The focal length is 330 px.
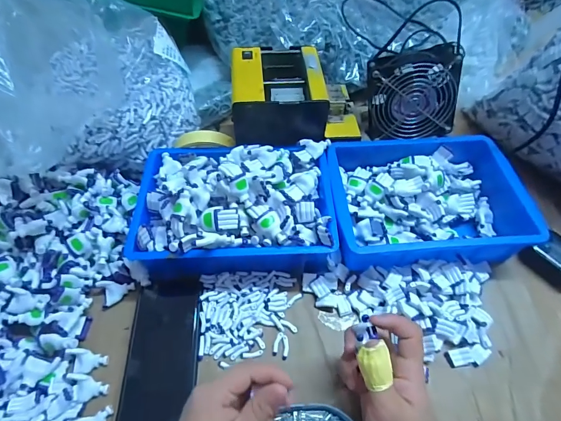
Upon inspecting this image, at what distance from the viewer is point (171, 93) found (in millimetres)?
510

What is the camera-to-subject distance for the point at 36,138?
16.34 inches

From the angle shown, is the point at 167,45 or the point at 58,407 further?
the point at 167,45

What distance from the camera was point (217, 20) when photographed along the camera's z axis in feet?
1.993

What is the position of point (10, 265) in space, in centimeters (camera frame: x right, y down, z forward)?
(-31.7, 6.4, 38.7)

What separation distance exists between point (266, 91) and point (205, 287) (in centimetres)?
28.2

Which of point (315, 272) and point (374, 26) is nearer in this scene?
point (315, 272)

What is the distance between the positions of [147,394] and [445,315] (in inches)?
14.02

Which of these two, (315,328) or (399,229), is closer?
(315,328)

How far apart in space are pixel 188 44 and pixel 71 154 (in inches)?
14.30

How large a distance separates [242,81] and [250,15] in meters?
0.238

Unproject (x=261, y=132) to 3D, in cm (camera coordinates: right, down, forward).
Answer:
(-2.6, -10.7, 45.6)

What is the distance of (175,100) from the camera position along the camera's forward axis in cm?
51.5

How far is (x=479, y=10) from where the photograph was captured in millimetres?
572

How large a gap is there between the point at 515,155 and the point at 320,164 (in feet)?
1.116

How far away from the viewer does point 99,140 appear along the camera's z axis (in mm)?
441

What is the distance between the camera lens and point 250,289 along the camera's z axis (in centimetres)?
41.4

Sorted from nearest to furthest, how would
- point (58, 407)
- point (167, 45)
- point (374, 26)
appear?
point (58, 407)
point (167, 45)
point (374, 26)

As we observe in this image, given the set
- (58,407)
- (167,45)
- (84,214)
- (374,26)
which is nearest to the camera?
(58,407)

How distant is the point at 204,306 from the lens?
1.325 feet

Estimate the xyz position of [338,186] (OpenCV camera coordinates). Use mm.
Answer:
(76, -32, 434)

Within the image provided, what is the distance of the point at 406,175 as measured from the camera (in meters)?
0.471

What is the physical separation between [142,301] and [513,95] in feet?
1.980
